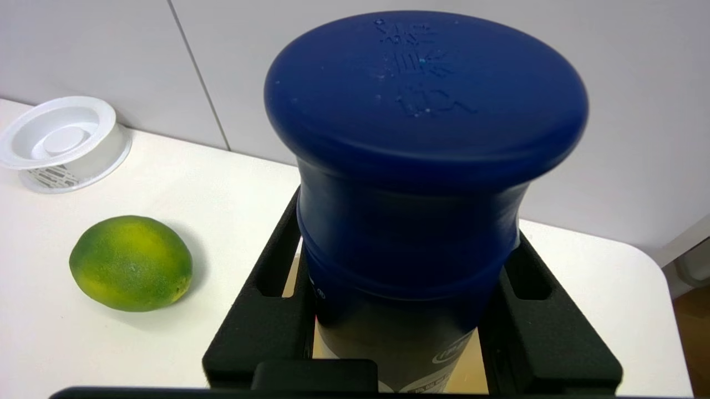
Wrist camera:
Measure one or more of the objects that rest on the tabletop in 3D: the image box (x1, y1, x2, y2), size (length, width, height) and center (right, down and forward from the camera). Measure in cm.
1. green lime: [69, 216, 192, 311], [6.8, 5.9, 6.2], [-15.2, 5.4, 25.9] cm

